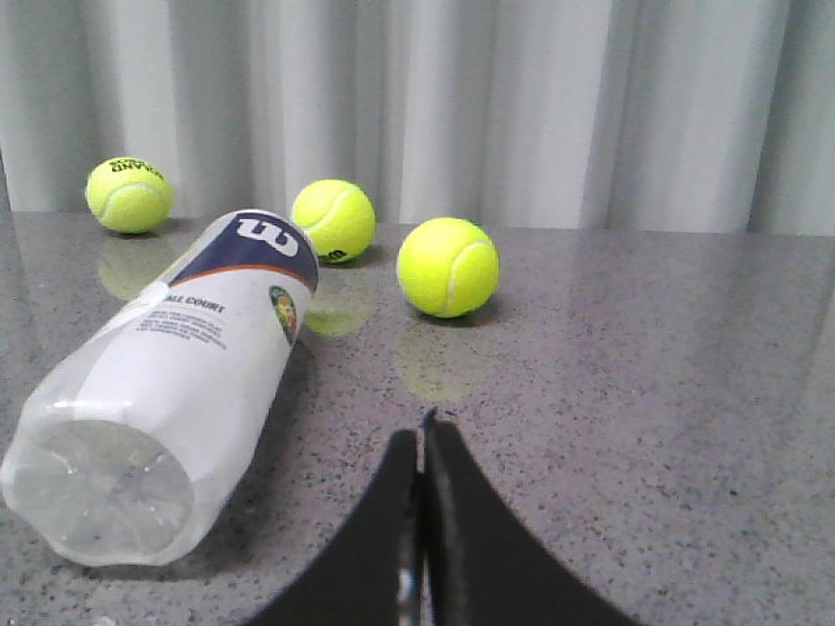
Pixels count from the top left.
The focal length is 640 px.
[request] The tennis can at (176, 393): how far in front of the fingers, along the direction the hand points, in cm?
[reply] 8.3 cm
[request] Does the tennis can at (176, 393) appear on the left or right relative to the tool tip?
[reply] left
